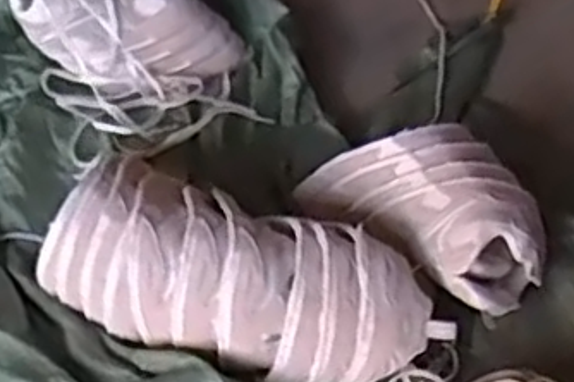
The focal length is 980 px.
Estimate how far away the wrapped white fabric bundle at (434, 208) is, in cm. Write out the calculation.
Edge pixels: (328, 162), (541, 283)
Actual size: about 26.7 cm
Size in the image = sqrt((541 - 328)^2 + (283 - 162)^2) = 245 px
Distance = focal length * actual size / size in the image = 980 * 26.7 / 245 = 106.8 cm
